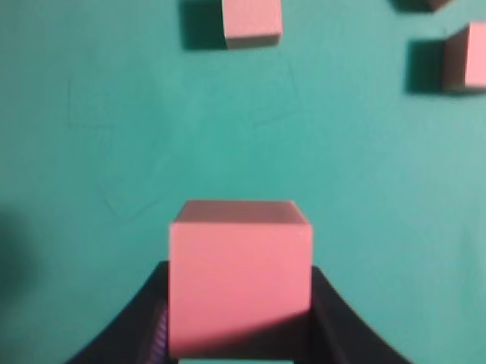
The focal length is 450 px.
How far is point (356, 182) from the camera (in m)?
0.262
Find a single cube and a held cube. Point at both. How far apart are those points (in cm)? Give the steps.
Single cube: at (250, 10), depth ≈ 23.1 cm
Held cube: at (239, 275), depth ≈ 9.5 cm
Difference across the image ≈ 10.3 cm
Depth difference = 23.1 - 9.5 = 13.6 cm
Straight-line distance = sqrt(difference across the image^2 + depth difference^2) = sqrt(10.3^2 + 13.6^2) = 17.1 cm
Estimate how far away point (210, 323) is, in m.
0.095
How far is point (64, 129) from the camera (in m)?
0.264
